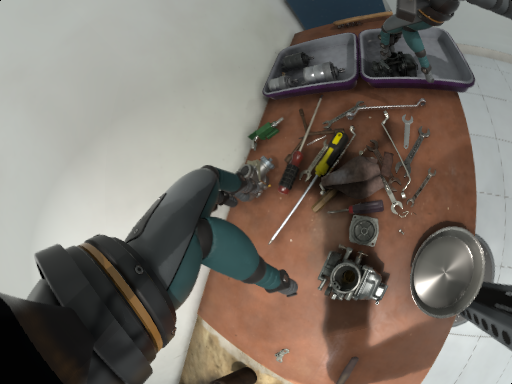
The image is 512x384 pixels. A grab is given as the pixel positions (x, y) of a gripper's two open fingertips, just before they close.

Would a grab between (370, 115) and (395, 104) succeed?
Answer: Yes

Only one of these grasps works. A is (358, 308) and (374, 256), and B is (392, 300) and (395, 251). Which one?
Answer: A

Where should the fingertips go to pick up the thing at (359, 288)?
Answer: [[354, 304], [366, 258]]

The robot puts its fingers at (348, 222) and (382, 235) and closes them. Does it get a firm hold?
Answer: Yes

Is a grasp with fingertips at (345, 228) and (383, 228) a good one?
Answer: Yes

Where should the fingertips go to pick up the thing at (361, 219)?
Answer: [[345, 229], [383, 233]]

